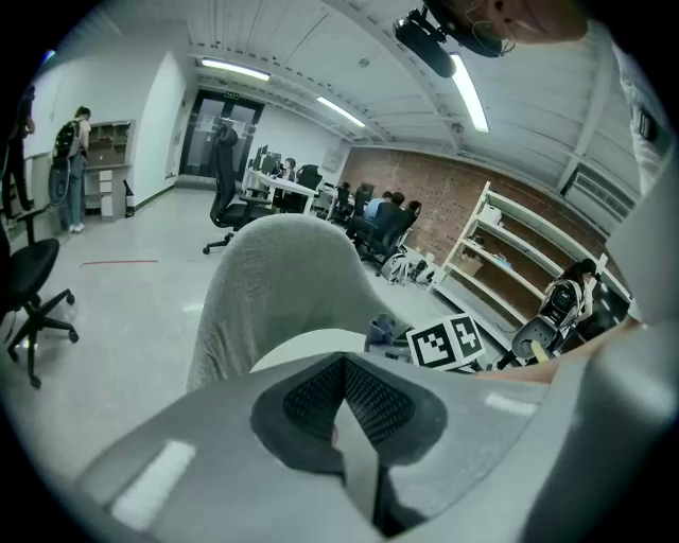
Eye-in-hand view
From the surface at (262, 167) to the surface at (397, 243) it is 91 inches.
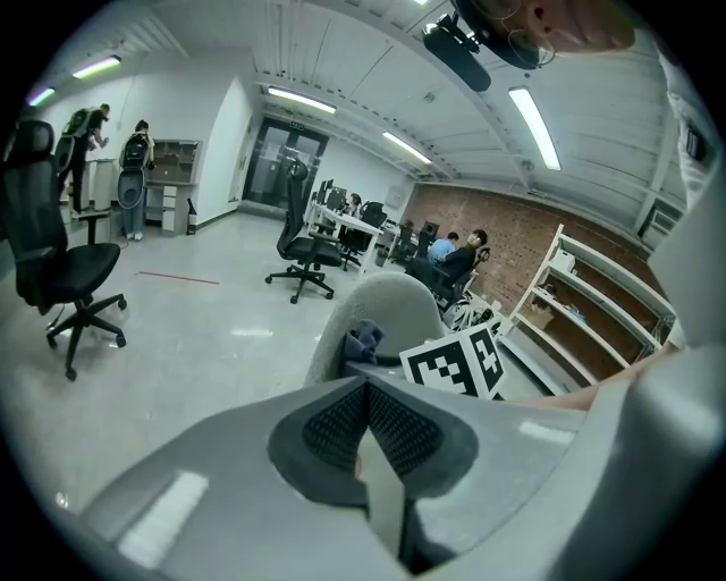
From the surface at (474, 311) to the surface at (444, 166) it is 136 inches.
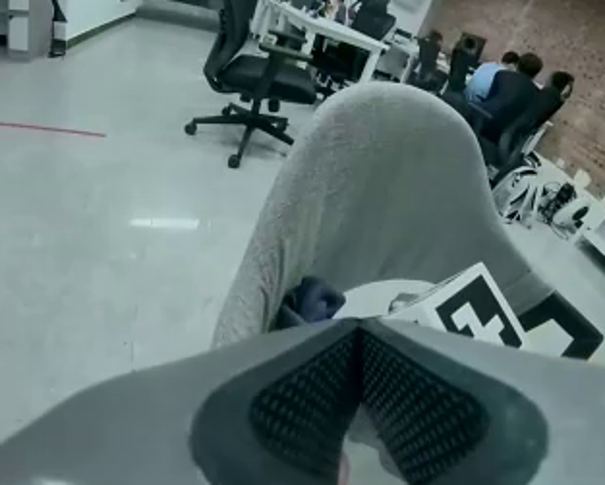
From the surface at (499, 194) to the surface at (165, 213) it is 86 inches.
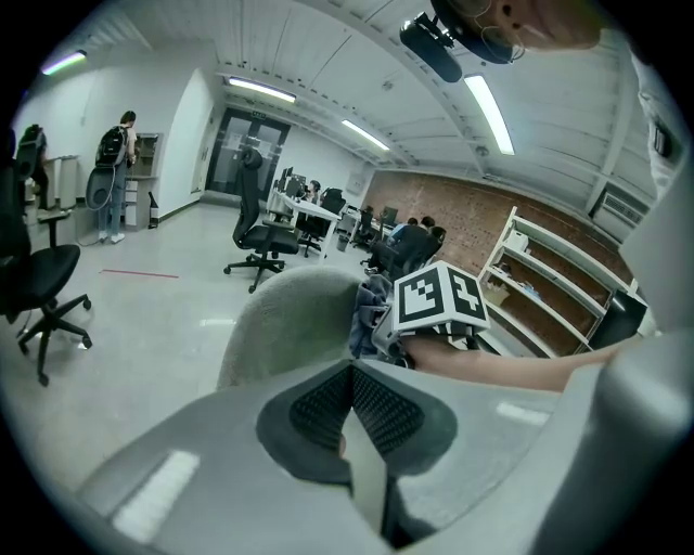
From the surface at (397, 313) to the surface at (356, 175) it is 227 inches.
